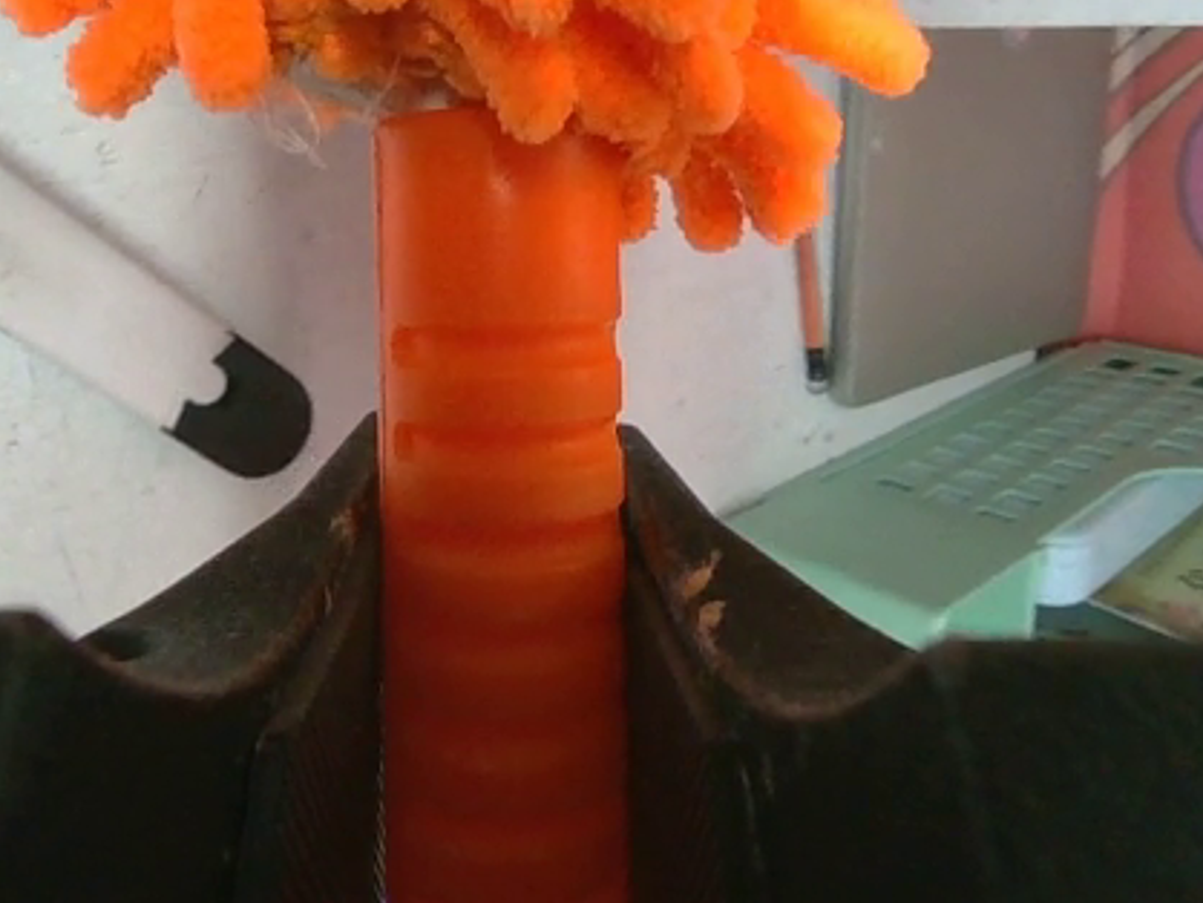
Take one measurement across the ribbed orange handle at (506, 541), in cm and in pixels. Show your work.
Real size ≈ 2.2 cm
Opposite edges: (384, 543), (623, 540)
Size in pixels = √((623 − 384)² + (543 − 540)²) = 239 px
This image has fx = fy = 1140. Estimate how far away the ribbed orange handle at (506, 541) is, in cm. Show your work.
Depth = focal length × real size / size in pixels = 1140 × 2.2 / 239 = 10.5 cm
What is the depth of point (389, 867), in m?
0.105
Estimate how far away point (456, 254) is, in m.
0.104
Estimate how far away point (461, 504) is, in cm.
10.4
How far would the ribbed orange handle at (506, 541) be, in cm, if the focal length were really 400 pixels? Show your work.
Depth = focal length × real size / size in pixels = 400 × 2.2 / 239 = 3.7 cm
